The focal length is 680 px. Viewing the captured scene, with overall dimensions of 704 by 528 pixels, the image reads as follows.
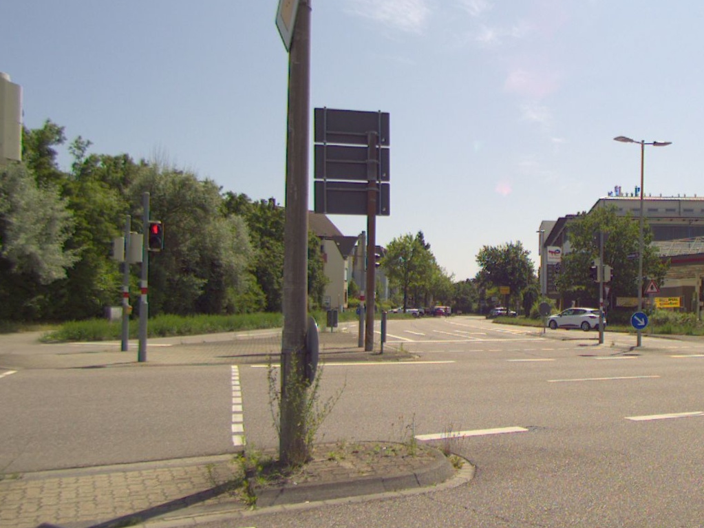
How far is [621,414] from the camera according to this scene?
8.33 meters

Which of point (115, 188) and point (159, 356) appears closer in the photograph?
point (159, 356)

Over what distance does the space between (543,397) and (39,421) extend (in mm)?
6341

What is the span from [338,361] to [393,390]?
4423 millimetres

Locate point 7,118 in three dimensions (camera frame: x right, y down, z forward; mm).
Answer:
(-2407, -986, 5425)

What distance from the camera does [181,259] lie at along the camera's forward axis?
46.7 metres

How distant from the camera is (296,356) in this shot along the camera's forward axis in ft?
19.5

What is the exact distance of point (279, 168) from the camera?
605 cm

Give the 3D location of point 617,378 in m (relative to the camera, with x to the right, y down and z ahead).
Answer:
(4.90, 2.04, 11.85)

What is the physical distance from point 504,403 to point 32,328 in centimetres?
2334

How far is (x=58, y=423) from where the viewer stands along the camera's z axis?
7.95 meters

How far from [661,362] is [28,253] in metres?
24.3

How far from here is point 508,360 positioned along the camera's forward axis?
15.3m

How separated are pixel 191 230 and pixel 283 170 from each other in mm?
38899

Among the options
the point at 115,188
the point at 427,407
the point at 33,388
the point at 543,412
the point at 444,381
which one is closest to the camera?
the point at 543,412

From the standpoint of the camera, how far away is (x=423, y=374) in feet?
40.8

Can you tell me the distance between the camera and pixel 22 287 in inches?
1258

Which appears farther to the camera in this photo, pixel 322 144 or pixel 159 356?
pixel 322 144

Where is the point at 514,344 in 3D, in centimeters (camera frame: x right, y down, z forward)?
(512, 243, 2080)

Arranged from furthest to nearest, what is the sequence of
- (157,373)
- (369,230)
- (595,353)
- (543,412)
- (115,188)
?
(115,188)
(369,230)
(595,353)
(157,373)
(543,412)

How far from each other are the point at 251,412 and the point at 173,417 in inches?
35.0

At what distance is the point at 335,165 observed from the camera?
2015 cm
